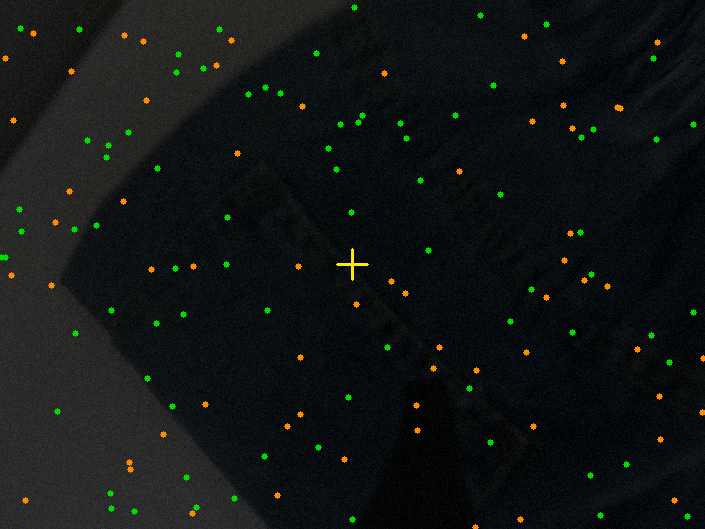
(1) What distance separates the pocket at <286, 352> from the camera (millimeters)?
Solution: From the viewpoint of this photo, the pocket at <286, 352> is 242 millimeters away.
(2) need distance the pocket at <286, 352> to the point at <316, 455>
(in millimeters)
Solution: The direct distance between the pocket at <286, 352> and the point at <316, 455> works out to 38 millimeters.
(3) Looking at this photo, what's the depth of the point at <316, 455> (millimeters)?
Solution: The distance from the camera to the point at <316, 455> comes out to 236 millimeters.
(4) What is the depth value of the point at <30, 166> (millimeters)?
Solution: The point at <30, 166> has a depth from the camera of 278 millimeters.
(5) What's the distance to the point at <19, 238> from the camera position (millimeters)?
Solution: The distance between the lens and the point at <19, 238> is 275 millimeters.
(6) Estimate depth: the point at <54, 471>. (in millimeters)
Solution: Along the camera's viewing axis, the point at <54, 471> is 262 millimeters out.
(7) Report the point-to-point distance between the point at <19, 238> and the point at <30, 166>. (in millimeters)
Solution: The distance separating the point at <19, 238> and the point at <30, 166> is roughly 30 millimeters.
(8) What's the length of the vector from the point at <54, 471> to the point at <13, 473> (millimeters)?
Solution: The Euclidean distance from the point at <54, 471> to the point at <13, 473> measures 17 millimeters.
